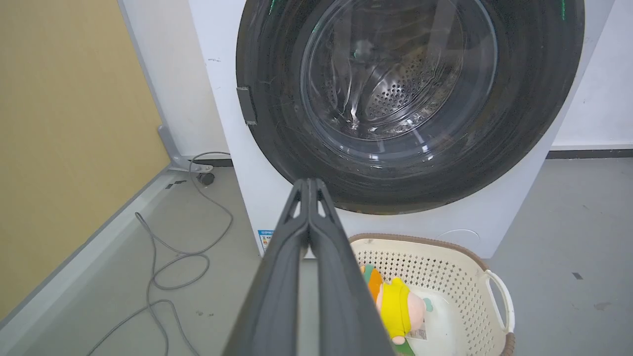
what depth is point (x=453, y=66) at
15.9 inches

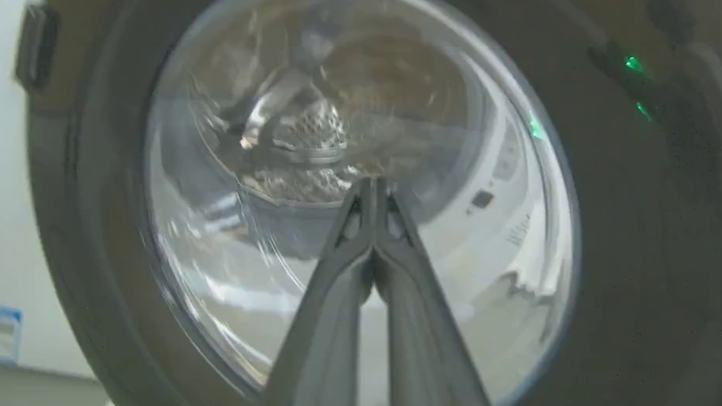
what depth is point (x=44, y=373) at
21.2 inches

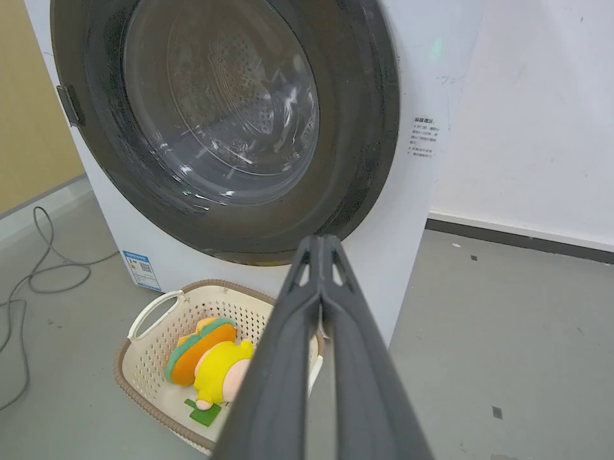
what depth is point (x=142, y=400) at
17.0 inches

